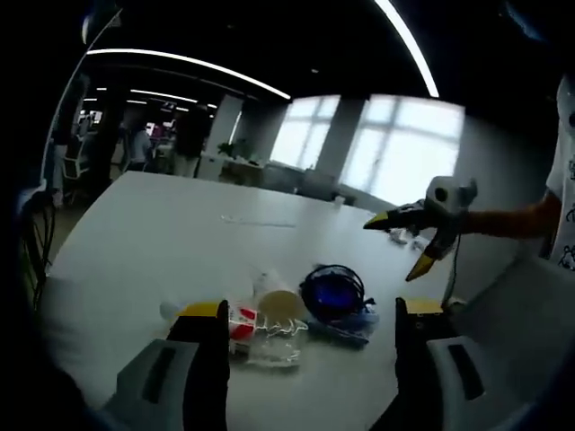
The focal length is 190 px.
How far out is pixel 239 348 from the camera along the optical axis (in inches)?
6.19

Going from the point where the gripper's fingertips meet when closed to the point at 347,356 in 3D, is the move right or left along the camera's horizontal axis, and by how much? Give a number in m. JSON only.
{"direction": "right", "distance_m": 0.061}

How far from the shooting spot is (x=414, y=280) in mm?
567

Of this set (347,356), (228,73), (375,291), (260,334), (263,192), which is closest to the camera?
(260,334)

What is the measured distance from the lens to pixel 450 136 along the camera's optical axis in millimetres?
1857

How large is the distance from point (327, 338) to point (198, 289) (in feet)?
0.700

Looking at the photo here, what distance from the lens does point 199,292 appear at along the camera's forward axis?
9.68 inches

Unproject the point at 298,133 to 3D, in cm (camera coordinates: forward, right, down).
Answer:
(385.0, -17.1, -190.6)

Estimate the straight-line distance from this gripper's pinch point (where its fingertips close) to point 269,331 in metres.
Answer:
0.090

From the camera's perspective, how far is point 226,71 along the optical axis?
276.4 cm

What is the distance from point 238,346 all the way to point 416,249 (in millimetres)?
1196

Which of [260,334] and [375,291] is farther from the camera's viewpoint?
[375,291]

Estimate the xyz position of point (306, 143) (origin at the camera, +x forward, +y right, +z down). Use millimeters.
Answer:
(3664, 5, -1580)

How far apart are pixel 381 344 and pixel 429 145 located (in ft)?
8.972

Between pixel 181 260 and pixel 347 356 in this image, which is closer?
pixel 347 356

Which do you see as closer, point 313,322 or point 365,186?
point 313,322

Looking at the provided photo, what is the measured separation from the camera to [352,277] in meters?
0.348

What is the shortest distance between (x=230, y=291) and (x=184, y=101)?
5.823 m

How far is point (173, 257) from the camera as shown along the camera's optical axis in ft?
0.957

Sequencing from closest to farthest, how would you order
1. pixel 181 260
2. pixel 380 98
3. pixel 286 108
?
pixel 181 260
pixel 380 98
pixel 286 108

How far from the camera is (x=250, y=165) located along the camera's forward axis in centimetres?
326.6

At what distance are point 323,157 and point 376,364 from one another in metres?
3.433

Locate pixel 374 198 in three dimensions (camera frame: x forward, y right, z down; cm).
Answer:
(270.1, 100.5, -32.5)

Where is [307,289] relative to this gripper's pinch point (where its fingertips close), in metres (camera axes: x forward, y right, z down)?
(0.200, 0.005, 0.072)

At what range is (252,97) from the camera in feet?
14.776

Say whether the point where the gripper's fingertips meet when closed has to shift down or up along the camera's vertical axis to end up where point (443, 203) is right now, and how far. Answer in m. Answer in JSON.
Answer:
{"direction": "up", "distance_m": 0.078}

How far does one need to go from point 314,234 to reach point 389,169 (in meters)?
2.329
